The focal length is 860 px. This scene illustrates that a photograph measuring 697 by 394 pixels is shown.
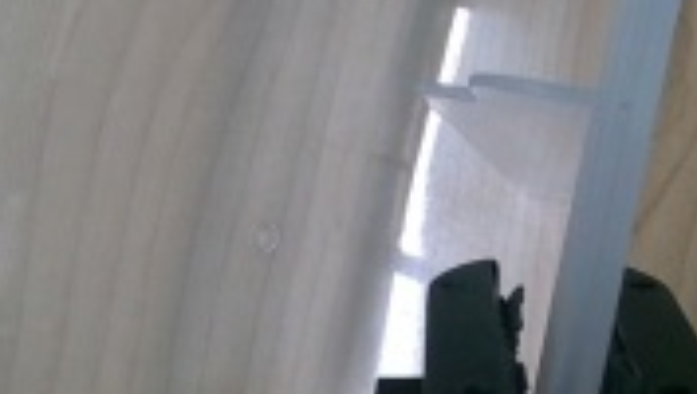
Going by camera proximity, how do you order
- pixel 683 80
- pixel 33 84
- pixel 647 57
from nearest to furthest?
1. pixel 647 57
2. pixel 683 80
3. pixel 33 84

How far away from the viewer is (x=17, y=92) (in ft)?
0.686

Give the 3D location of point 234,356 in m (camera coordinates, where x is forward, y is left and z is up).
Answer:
(0.188, 0.024, -0.035)

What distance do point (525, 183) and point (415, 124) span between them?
0.026 m

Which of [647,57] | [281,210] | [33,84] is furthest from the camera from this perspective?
[33,84]

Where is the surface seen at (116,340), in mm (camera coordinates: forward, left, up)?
(196, 51, -33)

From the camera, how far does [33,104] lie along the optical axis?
0.680 feet

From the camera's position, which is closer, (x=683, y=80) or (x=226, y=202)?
(x=683, y=80)

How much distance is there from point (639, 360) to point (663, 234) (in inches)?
3.63

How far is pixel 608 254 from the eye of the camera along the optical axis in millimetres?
76

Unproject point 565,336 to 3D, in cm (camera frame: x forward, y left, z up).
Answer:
(7.8, -2.0, -1.3)

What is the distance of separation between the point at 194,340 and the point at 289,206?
0.036 meters

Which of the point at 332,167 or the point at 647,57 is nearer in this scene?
the point at 647,57

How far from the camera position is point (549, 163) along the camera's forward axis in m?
0.171

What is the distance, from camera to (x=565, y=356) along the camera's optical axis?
77mm

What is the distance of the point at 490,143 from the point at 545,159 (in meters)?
0.012

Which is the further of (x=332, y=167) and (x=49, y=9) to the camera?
(x=49, y=9)

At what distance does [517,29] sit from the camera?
0.176 meters

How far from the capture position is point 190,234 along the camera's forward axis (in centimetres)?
19.3

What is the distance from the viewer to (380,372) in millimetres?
178

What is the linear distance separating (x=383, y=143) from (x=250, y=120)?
0.100ft

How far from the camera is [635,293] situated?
9.4cm

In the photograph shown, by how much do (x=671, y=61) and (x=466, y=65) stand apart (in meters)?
0.041
